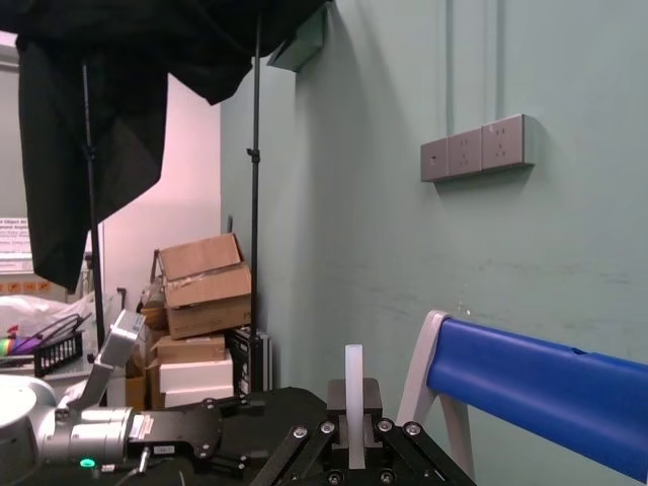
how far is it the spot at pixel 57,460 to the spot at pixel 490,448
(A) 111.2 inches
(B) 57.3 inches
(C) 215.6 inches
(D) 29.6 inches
D
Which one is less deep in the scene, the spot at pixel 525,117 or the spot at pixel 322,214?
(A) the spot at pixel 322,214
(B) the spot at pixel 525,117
B
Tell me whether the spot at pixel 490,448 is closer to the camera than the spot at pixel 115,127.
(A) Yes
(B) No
A
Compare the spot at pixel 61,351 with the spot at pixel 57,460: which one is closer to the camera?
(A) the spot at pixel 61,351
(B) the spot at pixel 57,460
B
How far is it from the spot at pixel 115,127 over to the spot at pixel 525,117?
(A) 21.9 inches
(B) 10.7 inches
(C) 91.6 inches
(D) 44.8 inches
D
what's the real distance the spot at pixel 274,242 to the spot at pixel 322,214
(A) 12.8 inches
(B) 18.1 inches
B
